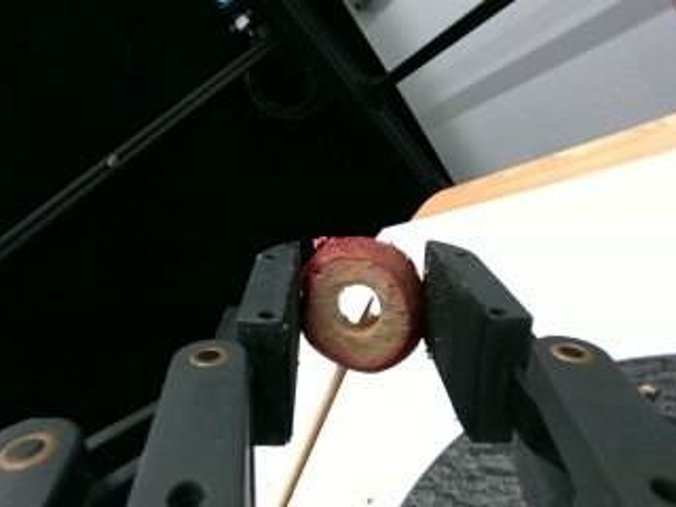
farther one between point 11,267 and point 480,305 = point 11,267
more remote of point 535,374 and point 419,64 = point 419,64
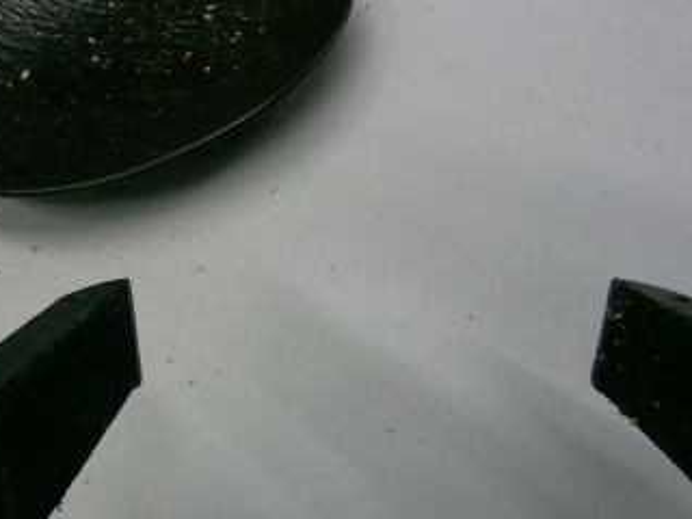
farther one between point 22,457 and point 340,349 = point 340,349
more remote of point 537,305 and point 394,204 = point 394,204
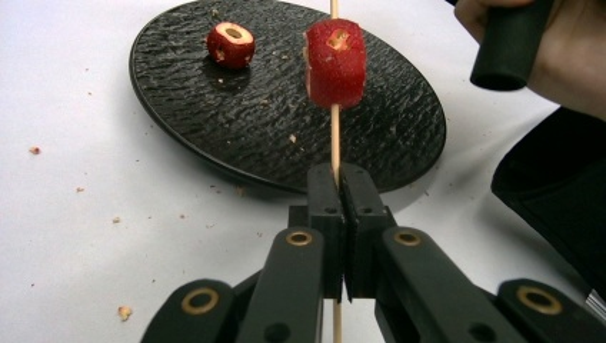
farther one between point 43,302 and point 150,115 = point 150,115
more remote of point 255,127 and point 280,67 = point 280,67
